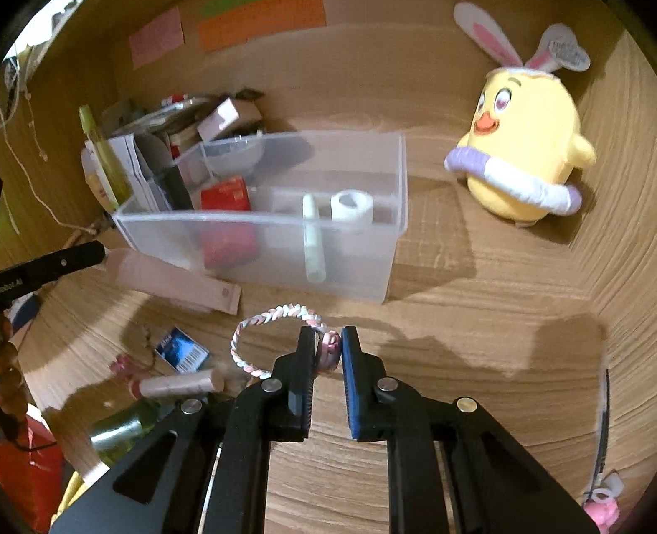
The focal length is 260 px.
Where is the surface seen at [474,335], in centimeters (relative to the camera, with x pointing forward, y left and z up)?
(15.9, -10.5, -4.9)

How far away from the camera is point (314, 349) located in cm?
10.1

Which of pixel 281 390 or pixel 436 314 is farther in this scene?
pixel 436 314

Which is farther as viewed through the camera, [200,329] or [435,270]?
[435,270]

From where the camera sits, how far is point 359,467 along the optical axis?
0.363 feet

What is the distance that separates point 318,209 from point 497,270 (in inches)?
7.64

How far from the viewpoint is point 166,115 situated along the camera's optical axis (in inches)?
9.85

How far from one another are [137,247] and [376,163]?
0.888 feet

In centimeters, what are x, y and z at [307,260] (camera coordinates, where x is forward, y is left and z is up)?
(17.1, 1.4, 0.4)

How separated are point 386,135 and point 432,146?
13.9cm

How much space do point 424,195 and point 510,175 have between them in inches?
4.87

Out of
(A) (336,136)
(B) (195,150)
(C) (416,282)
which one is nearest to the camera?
(C) (416,282)

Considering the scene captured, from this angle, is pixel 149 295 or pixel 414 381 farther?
pixel 149 295

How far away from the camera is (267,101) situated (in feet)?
1.09

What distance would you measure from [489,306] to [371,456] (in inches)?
5.53

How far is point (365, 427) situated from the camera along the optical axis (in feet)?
0.20

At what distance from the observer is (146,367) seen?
0.16 m

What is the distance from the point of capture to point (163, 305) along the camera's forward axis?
203 millimetres

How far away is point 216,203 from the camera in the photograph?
0.27 m

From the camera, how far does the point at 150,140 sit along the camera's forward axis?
0.26 metres

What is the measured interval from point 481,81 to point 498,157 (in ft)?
0.54

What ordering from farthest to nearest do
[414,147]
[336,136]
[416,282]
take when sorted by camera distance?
1. [414,147]
2. [336,136]
3. [416,282]

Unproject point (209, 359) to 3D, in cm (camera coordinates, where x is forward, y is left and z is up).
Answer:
(16.1, 8.5, -6.5)
